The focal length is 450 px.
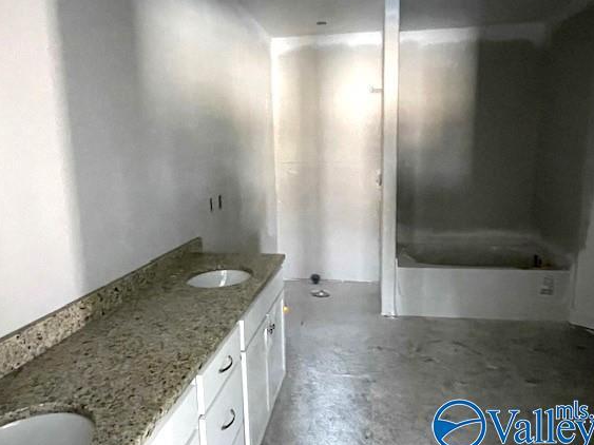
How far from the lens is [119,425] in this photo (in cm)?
105

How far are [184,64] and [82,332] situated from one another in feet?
5.15

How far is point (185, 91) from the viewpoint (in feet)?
8.30

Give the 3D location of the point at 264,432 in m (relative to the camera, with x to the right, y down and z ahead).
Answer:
(-0.17, 1.07, 2.30)

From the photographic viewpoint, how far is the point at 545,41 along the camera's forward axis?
410 cm

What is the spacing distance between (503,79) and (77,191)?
159 inches

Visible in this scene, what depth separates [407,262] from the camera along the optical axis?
157 inches

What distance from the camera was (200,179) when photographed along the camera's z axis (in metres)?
2.77

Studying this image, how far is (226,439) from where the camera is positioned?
1672 mm

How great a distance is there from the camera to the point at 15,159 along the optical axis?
1.37 metres

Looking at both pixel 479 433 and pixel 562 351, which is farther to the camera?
pixel 562 351

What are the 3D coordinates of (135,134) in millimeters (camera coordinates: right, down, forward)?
(-736, -402, 2048)

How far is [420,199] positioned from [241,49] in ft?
7.69

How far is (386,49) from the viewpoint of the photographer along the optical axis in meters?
3.50

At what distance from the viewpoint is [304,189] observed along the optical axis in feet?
15.7

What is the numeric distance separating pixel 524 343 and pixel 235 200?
240 cm

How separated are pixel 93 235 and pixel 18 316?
1.42ft

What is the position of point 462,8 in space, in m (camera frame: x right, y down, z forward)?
(1.34, -1.72, 3.60)

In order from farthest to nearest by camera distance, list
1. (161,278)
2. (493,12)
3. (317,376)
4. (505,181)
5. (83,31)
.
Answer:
(505,181) → (493,12) → (317,376) → (161,278) → (83,31)

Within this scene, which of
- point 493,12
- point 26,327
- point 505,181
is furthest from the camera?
point 505,181

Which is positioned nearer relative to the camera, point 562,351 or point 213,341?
point 213,341

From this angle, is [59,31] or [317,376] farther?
[317,376]

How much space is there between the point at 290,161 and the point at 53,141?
3341mm
